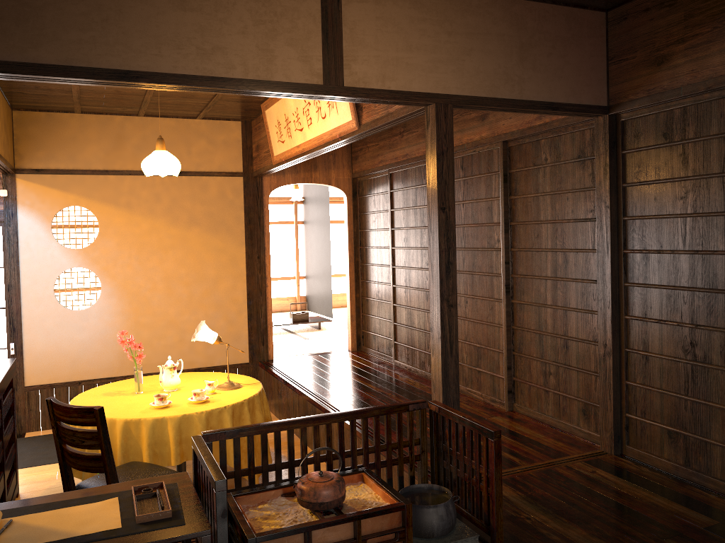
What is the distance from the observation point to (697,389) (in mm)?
3255

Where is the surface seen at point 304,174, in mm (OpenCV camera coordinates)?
(-651, -874, 6990)

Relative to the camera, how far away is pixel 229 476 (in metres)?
2.77

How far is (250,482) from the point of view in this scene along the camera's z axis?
280cm

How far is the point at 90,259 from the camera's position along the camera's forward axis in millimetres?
6132

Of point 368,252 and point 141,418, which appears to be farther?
point 368,252

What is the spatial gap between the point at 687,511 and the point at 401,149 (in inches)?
157

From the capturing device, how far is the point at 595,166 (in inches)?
148

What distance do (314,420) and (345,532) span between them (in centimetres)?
65

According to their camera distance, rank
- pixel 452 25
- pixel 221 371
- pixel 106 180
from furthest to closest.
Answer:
pixel 221 371 → pixel 106 180 → pixel 452 25

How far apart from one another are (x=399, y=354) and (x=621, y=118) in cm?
343

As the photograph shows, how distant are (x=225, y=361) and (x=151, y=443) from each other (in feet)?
9.37

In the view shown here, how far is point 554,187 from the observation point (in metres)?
4.20

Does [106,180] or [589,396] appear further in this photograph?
[106,180]

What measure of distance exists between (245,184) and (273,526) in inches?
189

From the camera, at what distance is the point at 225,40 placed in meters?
2.77

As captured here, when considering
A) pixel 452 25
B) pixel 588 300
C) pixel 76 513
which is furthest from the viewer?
pixel 588 300

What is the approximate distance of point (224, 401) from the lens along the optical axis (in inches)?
164

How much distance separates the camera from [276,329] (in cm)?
914

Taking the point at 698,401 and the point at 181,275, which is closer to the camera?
the point at 698,401

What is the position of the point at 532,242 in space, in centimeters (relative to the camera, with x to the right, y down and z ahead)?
(120, -7, 443)

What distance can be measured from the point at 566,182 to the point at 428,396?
82.9 inches

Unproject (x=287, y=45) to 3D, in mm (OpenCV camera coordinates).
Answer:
(-343, -956, 2883)
